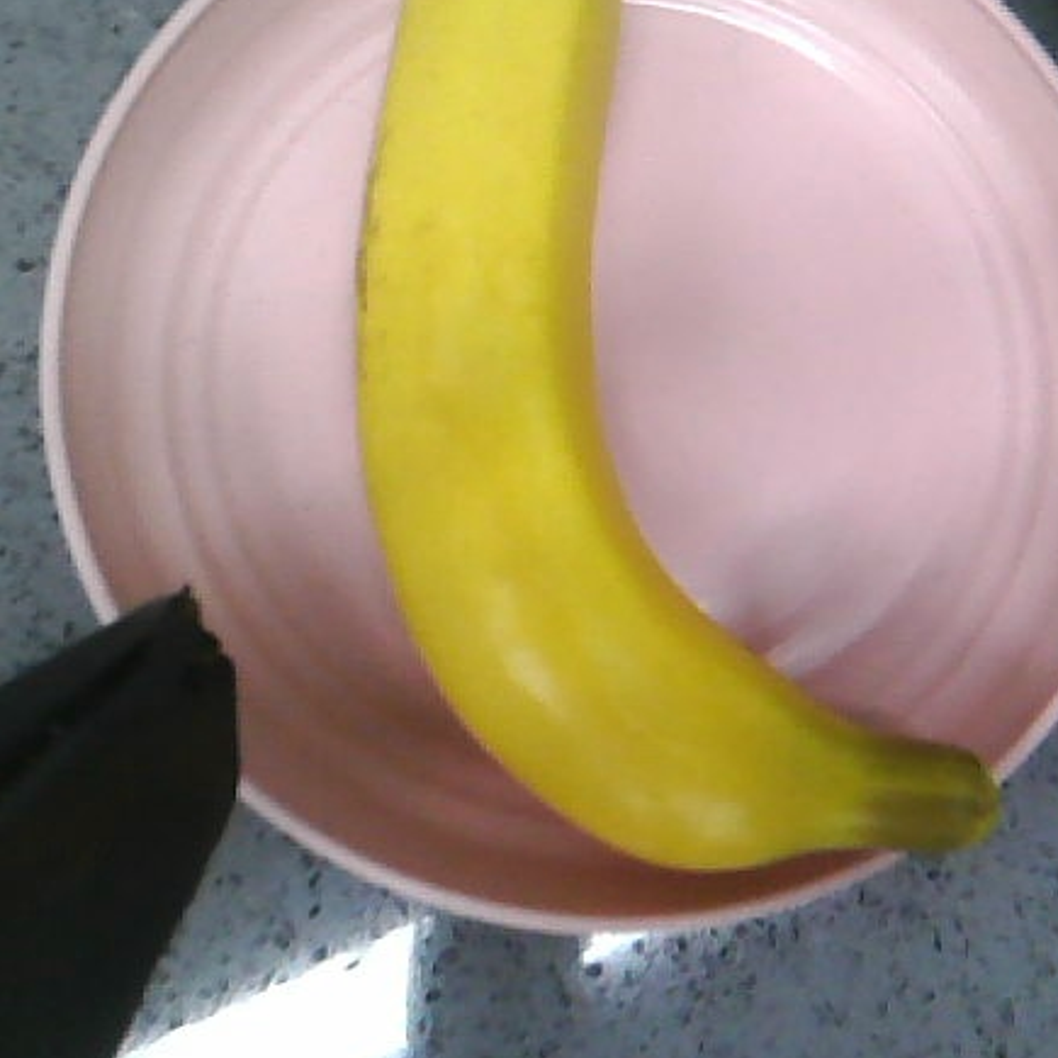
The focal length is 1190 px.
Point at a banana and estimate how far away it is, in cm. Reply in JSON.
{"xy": [653, 728], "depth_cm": 17.7}
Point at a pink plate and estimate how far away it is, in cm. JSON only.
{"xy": [879, 331], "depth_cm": 24.1}
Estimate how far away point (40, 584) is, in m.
0.214
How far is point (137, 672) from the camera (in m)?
0.084
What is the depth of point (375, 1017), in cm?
20.7
